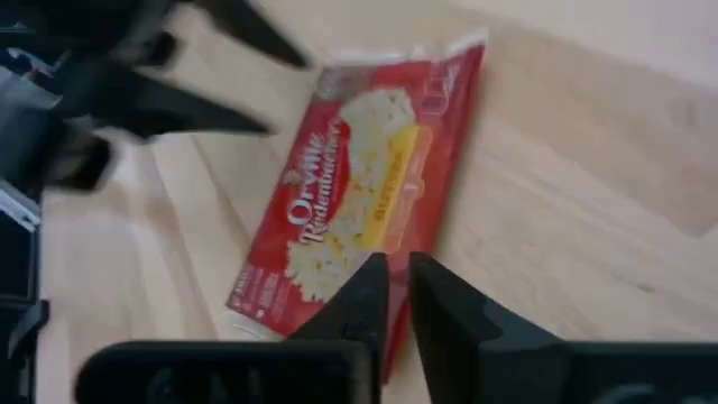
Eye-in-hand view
<question>Robot self-check: advance 4 inches in gripper direction; still short of the popcorn bag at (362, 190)? (Y/N)</question>
<answer>N</answer>
<question>Sideways, where's the popcorn bag compared to the fingertips, in inches?</question>
<answer>left by 0.4 inches</answer>
